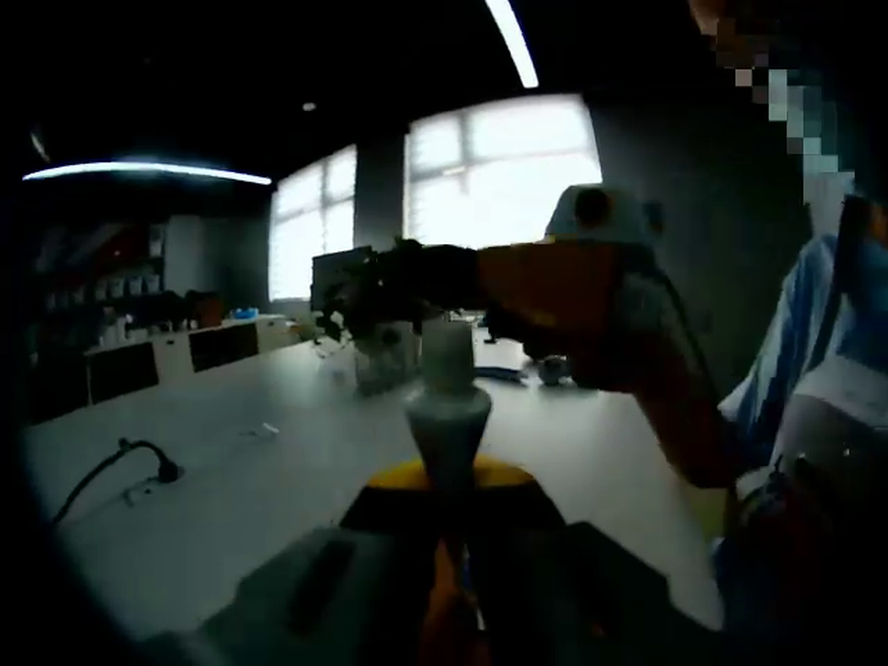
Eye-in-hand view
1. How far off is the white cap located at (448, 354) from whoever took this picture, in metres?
0.078
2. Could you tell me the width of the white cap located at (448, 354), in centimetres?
1.4
